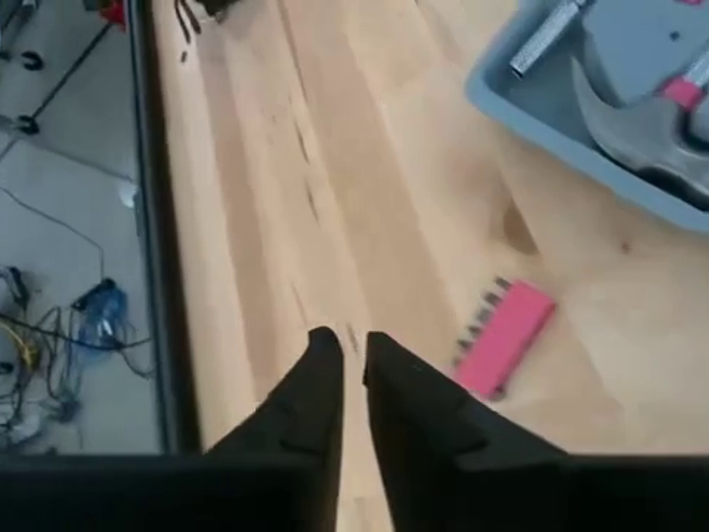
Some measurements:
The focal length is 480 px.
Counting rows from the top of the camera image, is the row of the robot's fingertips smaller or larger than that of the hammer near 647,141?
Larger
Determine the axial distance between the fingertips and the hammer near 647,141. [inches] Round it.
Around 3in
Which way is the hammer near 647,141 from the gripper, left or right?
Right
